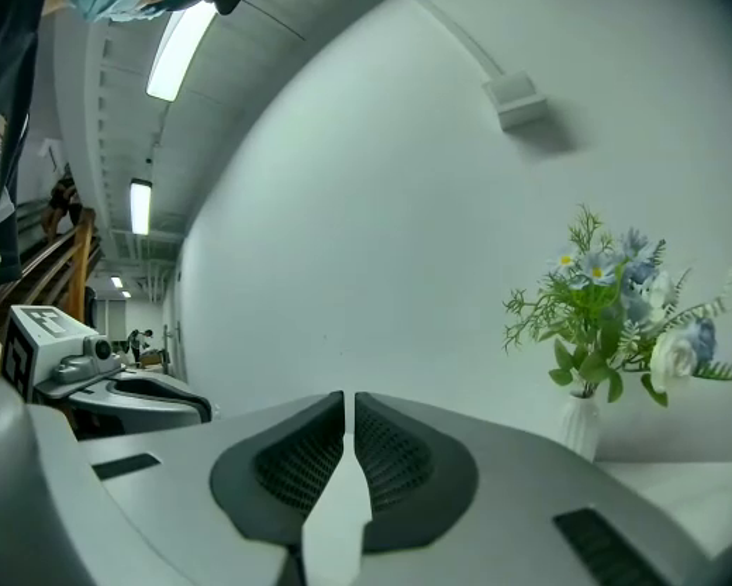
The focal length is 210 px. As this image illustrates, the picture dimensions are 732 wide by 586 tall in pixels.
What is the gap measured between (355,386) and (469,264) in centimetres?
38.0

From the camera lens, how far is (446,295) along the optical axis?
0.38 metres

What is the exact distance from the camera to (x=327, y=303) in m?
0.57

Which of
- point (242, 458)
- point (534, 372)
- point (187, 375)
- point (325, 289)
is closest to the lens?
point (242, 458)

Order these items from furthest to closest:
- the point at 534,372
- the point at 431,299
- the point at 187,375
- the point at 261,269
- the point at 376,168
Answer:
the point at 187,375
the point at 261,269
the point at 376,168
the point at 431,299
the point at 534,372

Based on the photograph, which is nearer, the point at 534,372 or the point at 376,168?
the point at 534,372

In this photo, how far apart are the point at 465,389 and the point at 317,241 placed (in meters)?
0.52

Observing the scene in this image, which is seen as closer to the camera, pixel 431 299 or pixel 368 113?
pixel 431 299

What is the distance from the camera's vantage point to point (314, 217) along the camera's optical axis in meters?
0.62

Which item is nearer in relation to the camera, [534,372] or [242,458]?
[242,458]

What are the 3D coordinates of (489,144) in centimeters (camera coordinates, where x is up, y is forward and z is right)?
(26.8, 31.3, 23.2)

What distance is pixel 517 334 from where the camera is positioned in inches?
11.88

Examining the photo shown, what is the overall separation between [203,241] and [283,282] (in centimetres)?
160.5

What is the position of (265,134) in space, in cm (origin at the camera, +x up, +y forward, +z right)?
(88.8, 92.7, -55.0)

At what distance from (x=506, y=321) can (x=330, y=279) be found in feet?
1.38

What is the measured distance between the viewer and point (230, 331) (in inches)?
42.10

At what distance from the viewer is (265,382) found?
31.24 inches

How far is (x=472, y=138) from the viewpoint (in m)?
0.33

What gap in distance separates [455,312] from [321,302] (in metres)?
0.36

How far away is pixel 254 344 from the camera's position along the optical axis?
0.86m

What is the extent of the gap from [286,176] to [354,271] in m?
0.55

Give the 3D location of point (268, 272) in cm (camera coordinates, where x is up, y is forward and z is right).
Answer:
(8.0, 78.8, -39.0)

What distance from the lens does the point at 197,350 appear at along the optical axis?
5.418ft
